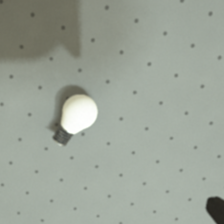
distance from camera to the bulb at (75,118) (cm)? Roughly is fine. Return JSON.
=> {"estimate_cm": 19}
What distance separates point (149,89) from the camera (cm)? Roughly is fine. Return JSON.
=> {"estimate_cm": 22}
How far from the camera would you say point (76,25) is (cm)? Roughly is fine. Return JSON.
=> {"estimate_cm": 19}
please estimate depth for point (67,191)
[cm] Roughly is fine. Return JSON.
=> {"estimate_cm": 23}
Where along the depth axis is point (179,181), counting from the camera (cm)? Roughly is fine. Return JSON.
=> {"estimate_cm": 25}
How long would a straight line from point (76,25) to the bulb at (75,118) be (cm)? Roughly is fine. Return JSON.
=> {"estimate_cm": 6}
